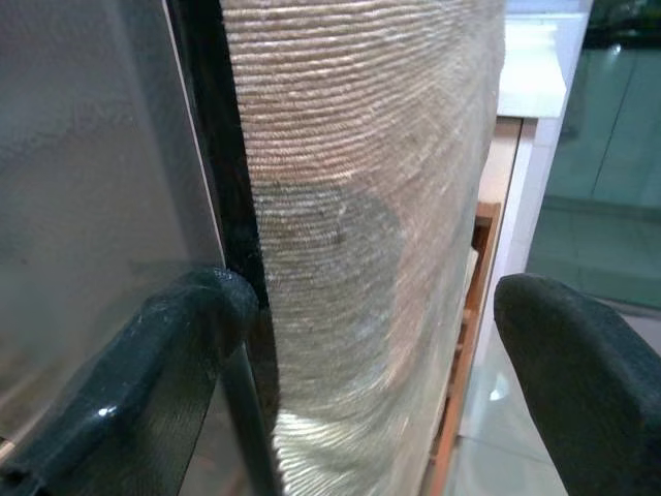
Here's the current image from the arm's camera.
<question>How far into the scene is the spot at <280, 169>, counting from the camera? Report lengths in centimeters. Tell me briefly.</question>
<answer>It's 7.6 centimeters away.</answer>
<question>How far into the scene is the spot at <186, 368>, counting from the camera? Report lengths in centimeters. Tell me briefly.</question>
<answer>It's 7.3 centimeters away.</answer>
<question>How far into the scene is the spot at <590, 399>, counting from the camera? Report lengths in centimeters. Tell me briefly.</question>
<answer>It's 6.7 centimeters away.</answer>
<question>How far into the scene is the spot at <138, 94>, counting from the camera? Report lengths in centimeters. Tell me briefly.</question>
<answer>It's 7.6 centimeters away.</answer>
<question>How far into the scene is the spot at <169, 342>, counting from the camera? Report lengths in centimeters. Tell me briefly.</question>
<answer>It's 6.7 centimeters away.</answer>
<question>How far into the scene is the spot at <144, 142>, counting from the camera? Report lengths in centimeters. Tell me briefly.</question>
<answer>It's 8.1 centimeters away.</answer>
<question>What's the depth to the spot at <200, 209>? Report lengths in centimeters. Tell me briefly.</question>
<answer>The spot at <200, 209> sits about 8.6 centimeters away.</answer>
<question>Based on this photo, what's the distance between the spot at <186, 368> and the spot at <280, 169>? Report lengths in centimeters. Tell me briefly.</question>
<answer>Roughly 3.9 centimeters.</answer>
